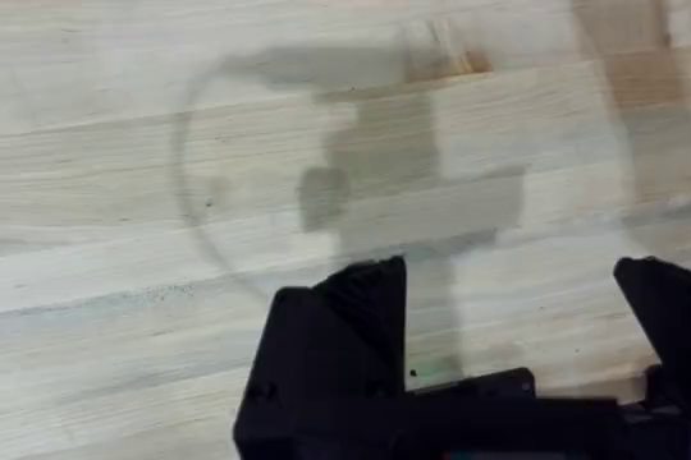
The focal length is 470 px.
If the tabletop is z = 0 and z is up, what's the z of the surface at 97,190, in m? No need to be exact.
About 0.00 m.

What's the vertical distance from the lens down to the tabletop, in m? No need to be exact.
About 0.40 m.

